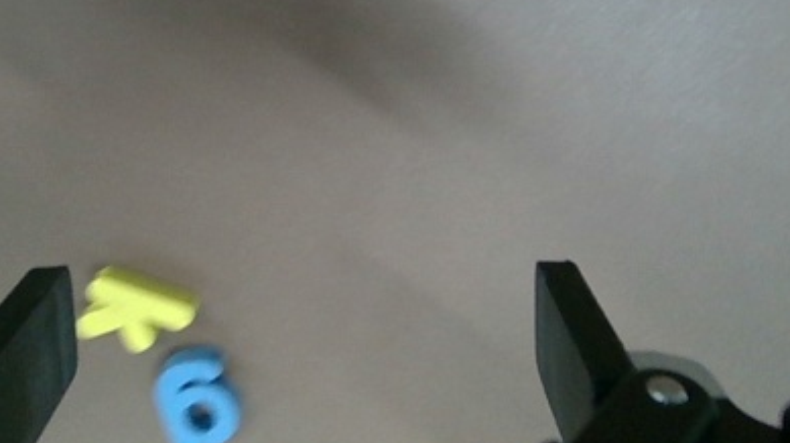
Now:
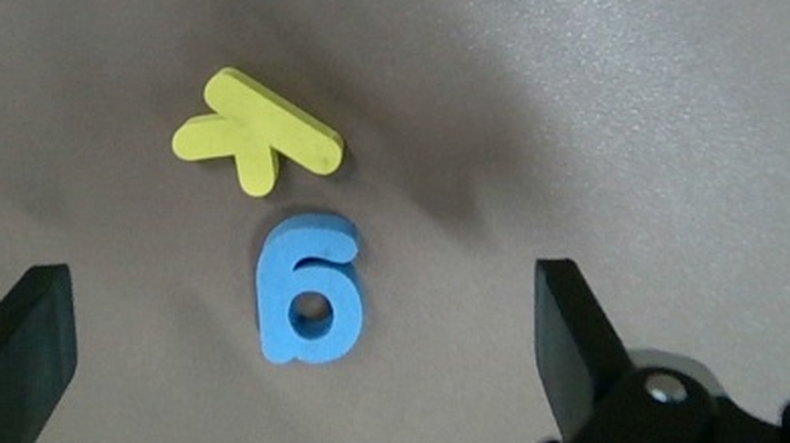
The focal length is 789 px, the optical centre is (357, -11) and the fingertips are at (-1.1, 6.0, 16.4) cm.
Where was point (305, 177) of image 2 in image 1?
[177, 327]
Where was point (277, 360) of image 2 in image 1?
out of view
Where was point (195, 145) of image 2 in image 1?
[91, 326]
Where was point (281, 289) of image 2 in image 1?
[173, 406]
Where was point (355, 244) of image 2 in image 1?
[221, 364]
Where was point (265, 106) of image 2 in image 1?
[135, 291]
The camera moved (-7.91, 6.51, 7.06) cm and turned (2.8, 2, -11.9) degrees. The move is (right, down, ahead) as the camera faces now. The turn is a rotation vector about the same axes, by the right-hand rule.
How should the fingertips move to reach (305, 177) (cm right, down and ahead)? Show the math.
Same point in image 1: (177, 327)
Lens distortion: small
Without the rotation = (177, 327) rotated by (-2.8, -2, 11.9) degrees = (71, 328)
Parallax in x = 71 - 305 = -234 px
Pixels from centre = 71 - 357 = -286 px
Depth = (focal length × move right - pixels from centre × move ahead) / parallax = (789 × (-7.91) - (-286) × 7.06) / (-234) = (-6240.99 - (-2019.16)) / (-234) = -4221.83 / (-234) = 18.0 cm
Right of the camera = (x - centre x) × depth / focal length = (305 - 357) × 18.0 / 789 = -1.2 cm
Down from the camera = (y - centre y) × depth / focal length = (177 - (-11)) × 18.0 / 789 = 4.3 cm
From the fingertips = (right, down, depth) - fingertips = (-1.2, 4.3, 18.0) - (-1.1, 6.0, 16.4) = (-0.1, -1.7, 1.6) cm
Between the fingers? no
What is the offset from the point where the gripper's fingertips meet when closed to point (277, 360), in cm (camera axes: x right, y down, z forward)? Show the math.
Same point in image 1: out of view, so can't triangulate
Depth by eye ≈ 17.6 cm
Right of the camera = (x - centre x) × depth / focal length = (277 - 357) × 17.6 / 789 = -1.8 cm
Down from the camera = (y - centre y) × depth / focal length = (360 - (-11)) × 17.6 / 789 = 8.3 cm
From the fingertips = (right, down, depth) - fingertips = (-1.8, 8.3, 17.6) - (-1.1, 6.0, 16.4) = (-0.7, 2.3, 1.2) cm
Between the fingers? no
